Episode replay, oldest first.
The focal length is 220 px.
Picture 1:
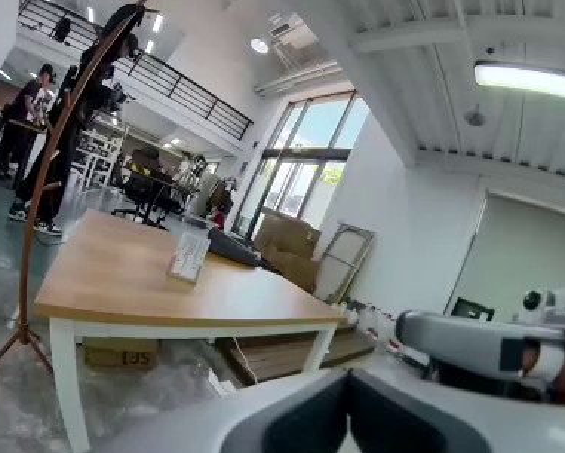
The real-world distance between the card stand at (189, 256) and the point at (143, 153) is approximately 3.28 m.
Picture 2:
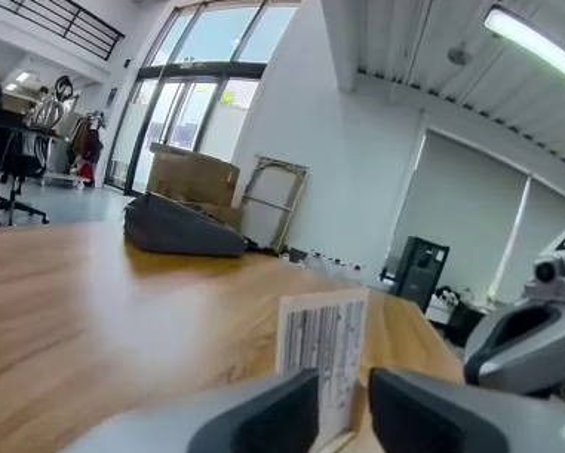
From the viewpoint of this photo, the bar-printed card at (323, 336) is 0.13 m away.
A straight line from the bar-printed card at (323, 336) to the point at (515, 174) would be 3.69 m long.
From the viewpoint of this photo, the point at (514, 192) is 2.01 m away.
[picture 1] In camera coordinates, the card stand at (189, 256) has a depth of 0.73 m.
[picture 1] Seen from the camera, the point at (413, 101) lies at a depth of 2.12 m.
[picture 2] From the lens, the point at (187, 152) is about 2.55 m away.
